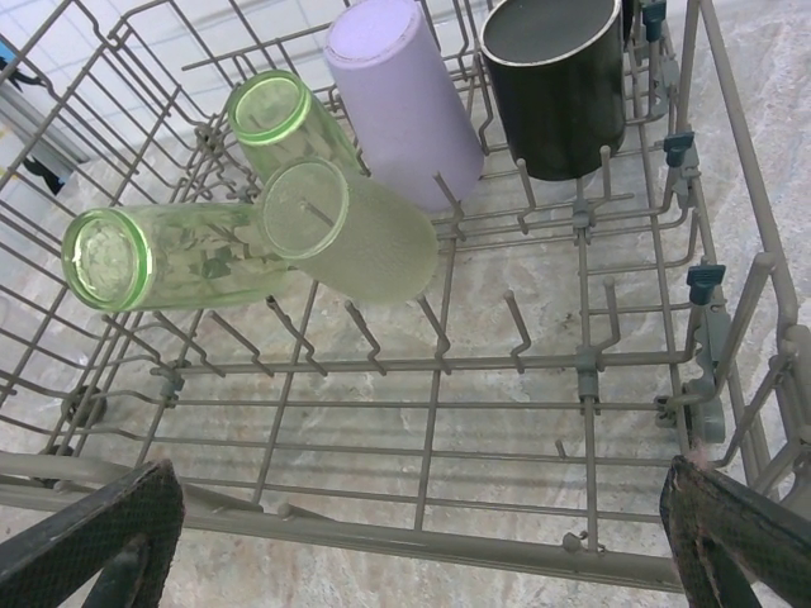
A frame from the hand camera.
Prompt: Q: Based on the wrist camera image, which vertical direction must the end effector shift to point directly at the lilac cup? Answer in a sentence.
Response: In the camera picture, the jaws need to travel toward the lilac cup by going up.

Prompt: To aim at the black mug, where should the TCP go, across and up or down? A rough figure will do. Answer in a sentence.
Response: To aim the arm at the black mug, jog it 8 cm right and 6 cm up.

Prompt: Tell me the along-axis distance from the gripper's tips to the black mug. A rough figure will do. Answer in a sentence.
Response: The axial distance from the jaws to the black mug is 23 cm.

